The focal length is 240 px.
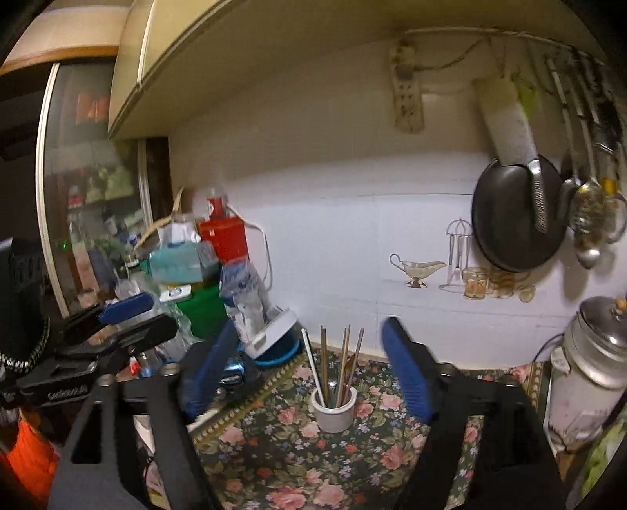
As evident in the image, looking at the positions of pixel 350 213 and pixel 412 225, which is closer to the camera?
pixel 412 225

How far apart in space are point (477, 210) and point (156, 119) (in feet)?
3.261

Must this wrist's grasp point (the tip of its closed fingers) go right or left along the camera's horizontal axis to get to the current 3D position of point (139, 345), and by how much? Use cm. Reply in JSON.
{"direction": "left", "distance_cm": 10.3}

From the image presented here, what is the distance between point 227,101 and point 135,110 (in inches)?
12.41

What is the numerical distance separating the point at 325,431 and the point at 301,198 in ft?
1.865

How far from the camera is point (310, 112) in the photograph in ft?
1.728

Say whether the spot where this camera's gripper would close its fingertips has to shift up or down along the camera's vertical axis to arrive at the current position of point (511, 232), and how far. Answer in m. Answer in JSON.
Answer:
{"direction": "up", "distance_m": 0.085}

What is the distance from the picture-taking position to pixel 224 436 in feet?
1.392

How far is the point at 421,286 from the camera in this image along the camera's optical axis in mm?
515

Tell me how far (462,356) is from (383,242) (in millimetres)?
366

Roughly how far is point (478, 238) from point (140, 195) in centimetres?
119.2

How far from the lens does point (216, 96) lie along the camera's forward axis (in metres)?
0.615

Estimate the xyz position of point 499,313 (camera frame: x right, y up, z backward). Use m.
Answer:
(0.447, -0.124, -0.417)

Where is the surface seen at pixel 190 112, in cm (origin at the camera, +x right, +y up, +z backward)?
(-42.4, 53.6, -68.5)

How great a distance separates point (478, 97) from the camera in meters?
0.280

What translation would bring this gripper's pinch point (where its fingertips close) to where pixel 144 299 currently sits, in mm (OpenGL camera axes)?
(-158, -2, -64)

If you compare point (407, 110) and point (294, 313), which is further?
point (294, 313)

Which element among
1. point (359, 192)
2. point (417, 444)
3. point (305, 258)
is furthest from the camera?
point (305, 258)

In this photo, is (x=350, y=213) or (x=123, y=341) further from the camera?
(x=350, y=213)

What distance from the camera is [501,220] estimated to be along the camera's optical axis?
0.320 m

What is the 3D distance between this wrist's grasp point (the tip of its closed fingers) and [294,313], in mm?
570

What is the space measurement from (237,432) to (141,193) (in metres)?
0.981

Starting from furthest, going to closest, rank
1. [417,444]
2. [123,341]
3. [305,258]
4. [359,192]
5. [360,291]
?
1. [305,258]
2. [360,291]
3. [359,192]
4. [417,444]
5. [123,341]

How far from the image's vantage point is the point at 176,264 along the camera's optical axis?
626 millimetres

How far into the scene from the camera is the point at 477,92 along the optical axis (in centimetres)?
27.7

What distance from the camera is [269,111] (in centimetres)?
58.6

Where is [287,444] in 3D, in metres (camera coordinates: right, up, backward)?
(-0.042, -0.395, -0.405)
